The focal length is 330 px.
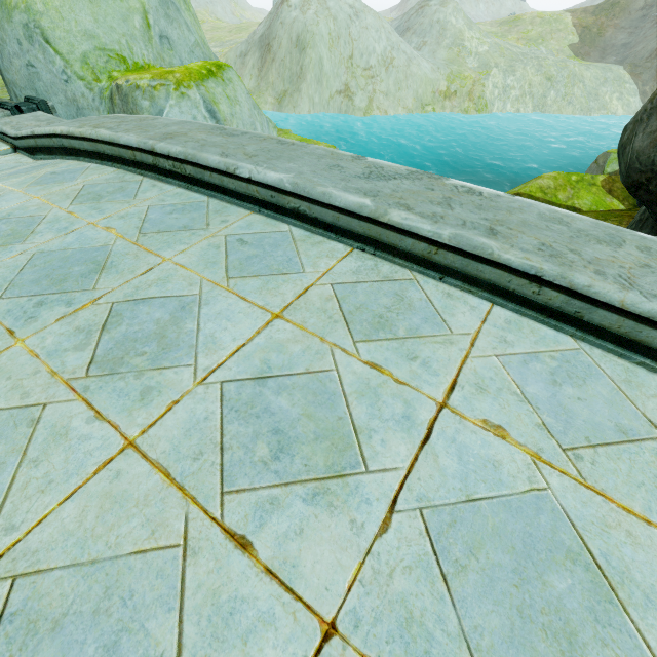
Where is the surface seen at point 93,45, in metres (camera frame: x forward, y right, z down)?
(5.20, -3.72, -4.48)

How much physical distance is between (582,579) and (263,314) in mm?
1581

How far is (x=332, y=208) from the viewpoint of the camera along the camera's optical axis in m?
2.01

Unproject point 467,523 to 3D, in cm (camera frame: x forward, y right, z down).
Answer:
(110, 46, 65)

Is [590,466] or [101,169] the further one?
[101,169]

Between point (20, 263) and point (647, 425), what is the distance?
348cm

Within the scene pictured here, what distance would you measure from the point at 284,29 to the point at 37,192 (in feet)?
129

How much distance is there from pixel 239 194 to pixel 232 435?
193 cm

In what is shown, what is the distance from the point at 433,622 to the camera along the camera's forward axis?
925 mm

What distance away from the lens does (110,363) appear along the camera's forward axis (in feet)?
4.93

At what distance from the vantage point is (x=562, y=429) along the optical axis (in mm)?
1346

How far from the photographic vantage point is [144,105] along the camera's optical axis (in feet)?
16.1

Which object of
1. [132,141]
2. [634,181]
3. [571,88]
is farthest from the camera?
[571,88]

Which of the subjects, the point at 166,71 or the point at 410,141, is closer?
the point at 166,71

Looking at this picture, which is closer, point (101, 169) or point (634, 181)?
point (101, 169)

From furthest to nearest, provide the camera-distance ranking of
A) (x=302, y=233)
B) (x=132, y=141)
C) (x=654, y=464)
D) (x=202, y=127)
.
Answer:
(x=202, y=127), (x=132, y=141), (x=302, y=233), (x=654, y=464)

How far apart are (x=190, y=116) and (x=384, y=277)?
505 centimetres

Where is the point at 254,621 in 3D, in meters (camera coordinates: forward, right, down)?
(0.91, -0.21, 0.81)

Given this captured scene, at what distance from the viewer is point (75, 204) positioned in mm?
2707

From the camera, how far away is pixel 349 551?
1.03 metres

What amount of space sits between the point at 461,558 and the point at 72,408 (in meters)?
1.55

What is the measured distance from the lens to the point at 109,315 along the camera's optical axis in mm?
1724

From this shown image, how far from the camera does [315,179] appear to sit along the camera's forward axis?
6.98ft
